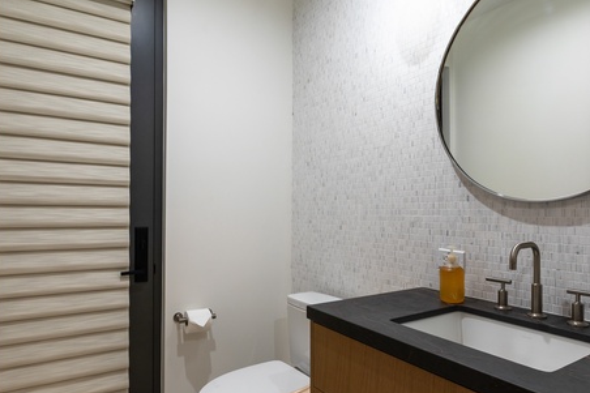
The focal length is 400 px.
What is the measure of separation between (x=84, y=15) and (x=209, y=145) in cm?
76

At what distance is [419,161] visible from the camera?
56.9 inches

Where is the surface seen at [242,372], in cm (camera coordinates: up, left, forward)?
(-77, 23, 170)

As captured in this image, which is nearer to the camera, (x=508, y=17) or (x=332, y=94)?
(x=508, y=17)

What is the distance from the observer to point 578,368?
2.18 feet

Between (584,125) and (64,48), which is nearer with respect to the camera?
(584,125)

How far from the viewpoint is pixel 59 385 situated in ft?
5.74

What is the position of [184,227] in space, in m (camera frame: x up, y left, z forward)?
(-0.16, 0.54, 2.00)

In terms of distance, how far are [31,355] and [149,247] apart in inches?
25.1

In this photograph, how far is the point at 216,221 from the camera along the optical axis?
208cm

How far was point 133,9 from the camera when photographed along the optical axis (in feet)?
6.57

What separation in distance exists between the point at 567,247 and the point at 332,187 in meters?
1.08

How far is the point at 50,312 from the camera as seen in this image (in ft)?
5.70

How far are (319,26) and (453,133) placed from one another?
1083mm

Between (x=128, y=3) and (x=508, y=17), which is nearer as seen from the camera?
(x=508, y=17)

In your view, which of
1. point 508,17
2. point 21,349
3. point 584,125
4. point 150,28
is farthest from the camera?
point 150,28

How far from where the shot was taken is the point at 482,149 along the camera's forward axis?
1232 millimetres

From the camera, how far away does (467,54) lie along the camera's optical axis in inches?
50.9

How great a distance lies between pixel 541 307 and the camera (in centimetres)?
100

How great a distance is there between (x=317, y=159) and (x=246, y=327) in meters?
0.98

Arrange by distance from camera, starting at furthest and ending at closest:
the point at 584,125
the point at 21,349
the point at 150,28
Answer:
the point at 150,28, the point at 21,349, the point at 584,125

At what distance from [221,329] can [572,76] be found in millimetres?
1845

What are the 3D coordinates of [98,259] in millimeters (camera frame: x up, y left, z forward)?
(-288, 885, 1843)
